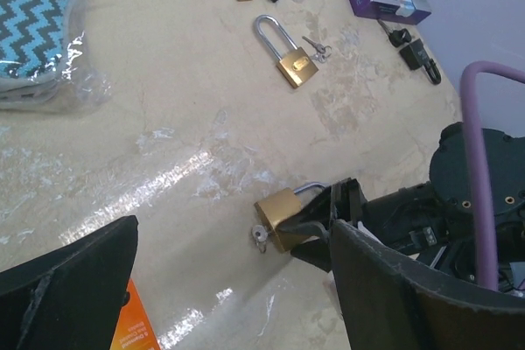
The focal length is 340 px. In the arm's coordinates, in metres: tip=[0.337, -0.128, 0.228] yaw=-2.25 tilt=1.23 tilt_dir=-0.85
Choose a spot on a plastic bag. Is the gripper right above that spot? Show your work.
Plastic bag: at (26, 45)
Spot straight below the gripper: (144, 263)
Offset right in the picture ≈ -0.124 m
Offset up in the picture ≈ 0.166 m
Picture right, in the arm's axes = (cos(yaw), sin(yaw)) = (cos(-2.25), sin(-2.25)) = (-0.628, -0.778)
Picture up, in the arm's axes = (-sin(yaw), cos(yaw)) = (0.778, -0.628)
Move = offset right · picture right + offset up · picture up = -0.124 · (-0.628, -0.778) + 0.166 · (0.778, -0.628) = (0.207, -0.008) m
New position = tip + move = (0.337, -0.128) + (0.207, -0.008) = (0.544, -0.136) m
Length of the move = √(0.207² + (-0.008)²) = 0.207 m
Lined up (within 0.02 m)? 0.207 ≥ 0.02, so no
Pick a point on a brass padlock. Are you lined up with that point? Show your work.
Brass padlock: at (281, 205)
Spot straight below the gripper: (144, 263)
Offset right in the picture ≈ 0.149 m
Offset up in the picture ≈ 0.072 m
Picture right, in the arm's axes = (cos(yaw), sin(yaw)) = (cos(-2.25), sin(-2.25)) = (-0.628, -0.778)
Picture up, in the arm's axes = (-sin(yaw), cos(yaw)) = (0.778, -0.628)
Move = offset right · picture right + offset up · picture up = 0.149 · (-0.628, -0.778) + 0.072 · (0.778, -0.628) = (-0.038, -0.161) m
New position = tip + move = (0.337, -0.128) + (-0.038, -0.161) = (0.299, -0.289) m
Length of the move = √((-0.038)² + (-0.161)²) = 0.165 m
Lined up (within 0.02 m)? 0.165 ≥ 0.02, so no
